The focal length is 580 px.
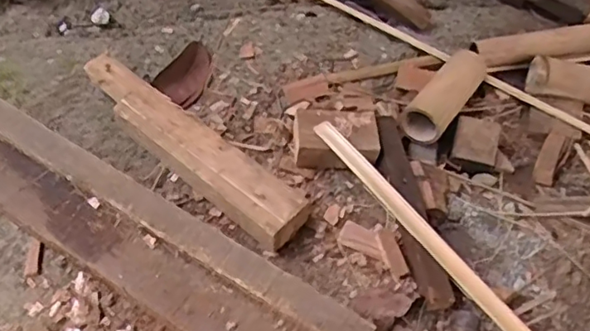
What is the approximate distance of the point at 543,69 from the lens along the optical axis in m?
0.738

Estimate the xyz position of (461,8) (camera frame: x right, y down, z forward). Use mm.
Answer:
(252, -238, 874)

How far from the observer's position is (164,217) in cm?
59.5

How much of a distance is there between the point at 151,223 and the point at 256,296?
0.134 meters

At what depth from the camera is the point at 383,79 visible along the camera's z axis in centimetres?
77.8

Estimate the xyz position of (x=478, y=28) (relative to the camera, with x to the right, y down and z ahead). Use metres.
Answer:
(0.267, -0.199, 0.838)

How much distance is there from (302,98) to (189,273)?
0.276m

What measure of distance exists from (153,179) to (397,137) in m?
0.298

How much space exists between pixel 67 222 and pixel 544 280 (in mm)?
526

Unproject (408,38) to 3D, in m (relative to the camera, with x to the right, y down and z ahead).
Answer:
(0.157, -0.177, 0.802)

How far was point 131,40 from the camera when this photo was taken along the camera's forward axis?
2.702 feet

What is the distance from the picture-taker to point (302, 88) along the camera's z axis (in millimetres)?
747

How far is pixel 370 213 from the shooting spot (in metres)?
0.666

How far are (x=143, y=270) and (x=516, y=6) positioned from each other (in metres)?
0.649

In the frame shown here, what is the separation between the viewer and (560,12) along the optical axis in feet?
2.701

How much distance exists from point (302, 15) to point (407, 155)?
28.1 centimetres

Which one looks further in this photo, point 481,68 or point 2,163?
point 481,68

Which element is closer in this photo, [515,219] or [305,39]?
[515,219]

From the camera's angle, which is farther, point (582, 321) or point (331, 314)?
point (582, 321)

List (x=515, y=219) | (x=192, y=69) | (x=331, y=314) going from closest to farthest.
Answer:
(x=331, y=314) < (x=515, y=219) < (x=192, y=69)

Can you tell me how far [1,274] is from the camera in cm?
62.3

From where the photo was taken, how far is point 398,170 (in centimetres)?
67.1

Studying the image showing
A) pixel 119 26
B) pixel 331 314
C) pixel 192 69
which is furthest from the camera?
pixel 119 26
